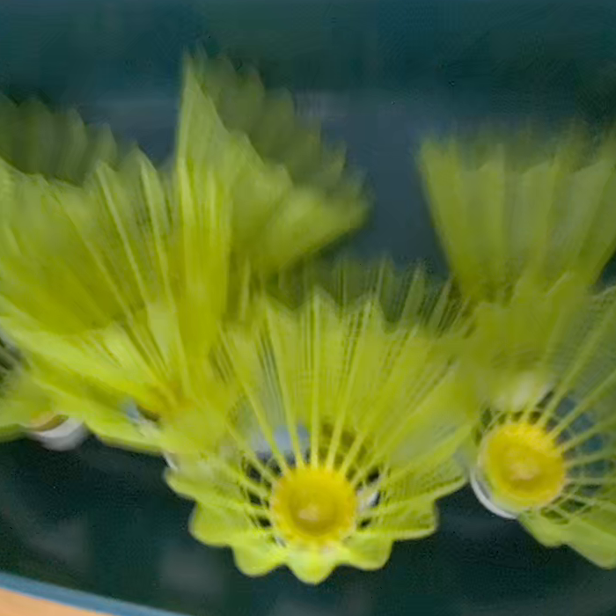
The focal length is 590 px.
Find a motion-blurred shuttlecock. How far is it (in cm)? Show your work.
Location: (332, 465)
Opposite edges: (168, 471), (465, 397)
Apparent span = sqrt((465 - 168)^2 + (471 - 397)^2) = 306 px
Physical span ≈ 7.5 cm
Depth = focal length * physical span / apparent span = 590 * 7.5 / 306 = 14.5 cm
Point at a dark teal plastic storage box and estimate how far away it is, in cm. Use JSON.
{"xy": [408, 47], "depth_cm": 16.4}
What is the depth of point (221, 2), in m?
0.149
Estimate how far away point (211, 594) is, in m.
0.179
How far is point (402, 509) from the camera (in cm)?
14.2
